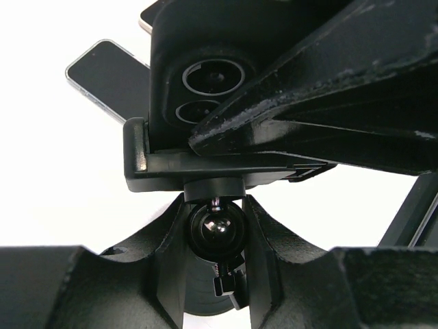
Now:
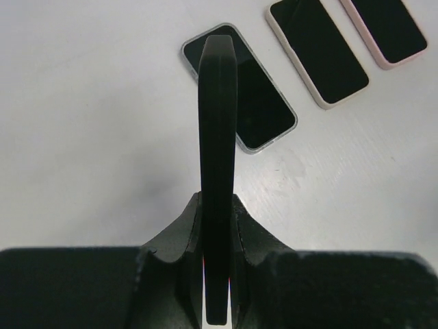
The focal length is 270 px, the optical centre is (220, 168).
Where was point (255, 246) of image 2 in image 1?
on the gripper
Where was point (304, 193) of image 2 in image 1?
hidden
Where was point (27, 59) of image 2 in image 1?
out of view
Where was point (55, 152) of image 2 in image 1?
out of view
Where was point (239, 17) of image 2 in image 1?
[117, 31]
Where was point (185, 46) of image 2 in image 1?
[69, 68]
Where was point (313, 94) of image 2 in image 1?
hidden
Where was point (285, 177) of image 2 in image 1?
hidden
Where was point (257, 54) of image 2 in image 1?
[143, 56]
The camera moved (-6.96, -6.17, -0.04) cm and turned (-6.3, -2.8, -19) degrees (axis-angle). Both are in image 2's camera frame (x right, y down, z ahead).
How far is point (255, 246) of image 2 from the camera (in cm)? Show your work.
Same point in image 1: it moves with the camera, so can't triangulate
Estimated depth ≈ 7.7 cm
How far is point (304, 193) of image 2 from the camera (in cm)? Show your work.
Same point in image 1: hidden, so can't triangulate
Estimated depth ≈ 30.1 cm
